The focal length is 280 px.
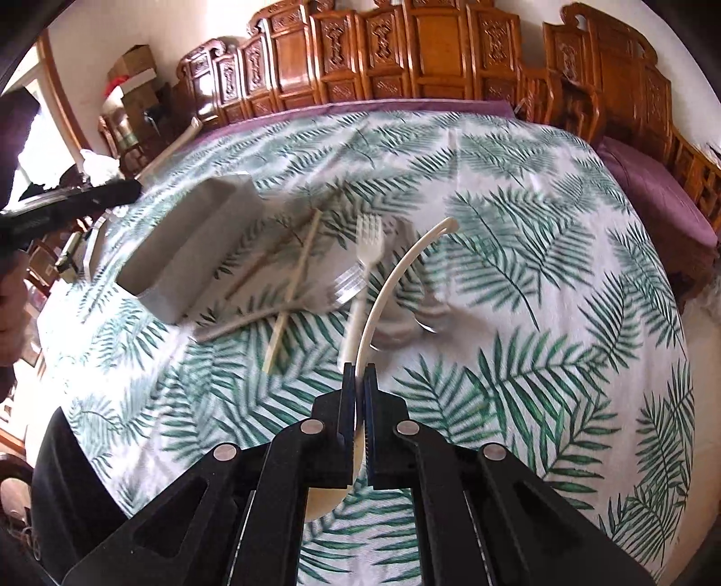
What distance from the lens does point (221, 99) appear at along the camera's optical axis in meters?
1.183

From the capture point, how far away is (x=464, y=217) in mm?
268

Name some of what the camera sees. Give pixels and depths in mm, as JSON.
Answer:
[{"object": "loose chopsticks", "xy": [298, 279], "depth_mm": 255}, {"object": "tray", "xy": [189, 252], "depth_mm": 248}]

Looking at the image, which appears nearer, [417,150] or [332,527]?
[332,527]

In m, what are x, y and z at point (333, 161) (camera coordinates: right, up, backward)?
(-0.040, 0.222, -0.392)

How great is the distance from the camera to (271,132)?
22.57 inches

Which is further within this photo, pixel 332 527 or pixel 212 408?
pixel 212 408

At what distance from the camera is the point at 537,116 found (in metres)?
0.531

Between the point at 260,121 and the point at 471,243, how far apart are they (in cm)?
134.2

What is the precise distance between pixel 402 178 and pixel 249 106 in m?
1.441

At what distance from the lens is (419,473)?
6.2 centimetres

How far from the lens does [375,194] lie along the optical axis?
12.41 inches

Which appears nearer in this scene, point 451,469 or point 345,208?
point 451,469

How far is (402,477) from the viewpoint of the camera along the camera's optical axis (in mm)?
66

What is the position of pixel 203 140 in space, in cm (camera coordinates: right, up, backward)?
(-90.3, 94.9, -121.7)

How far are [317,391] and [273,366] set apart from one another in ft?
0.140

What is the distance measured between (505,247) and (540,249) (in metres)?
0.039

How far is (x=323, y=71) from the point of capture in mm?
955
